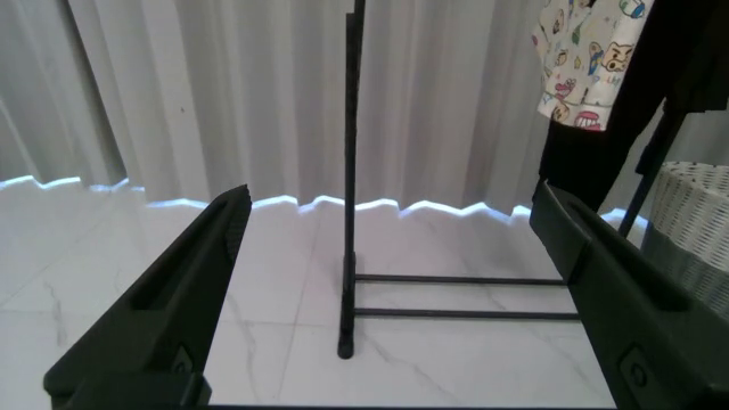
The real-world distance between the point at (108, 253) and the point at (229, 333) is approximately 56.3 cm.
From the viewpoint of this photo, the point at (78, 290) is 103.9 cm away.
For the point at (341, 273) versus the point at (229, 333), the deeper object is the point at (341, 273).
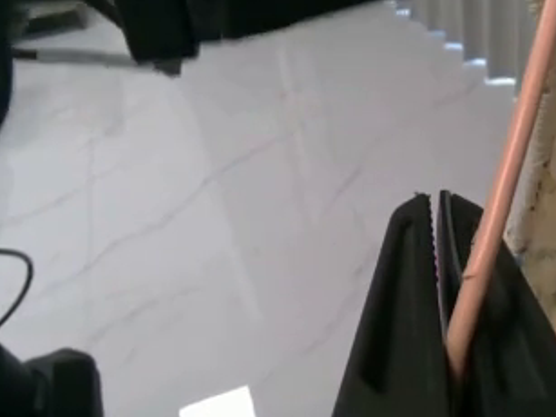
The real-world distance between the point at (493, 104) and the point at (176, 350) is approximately 139.9 cm.
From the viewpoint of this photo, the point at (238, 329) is 153.4 cm away.
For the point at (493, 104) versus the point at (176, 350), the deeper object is the point at (493, 104).
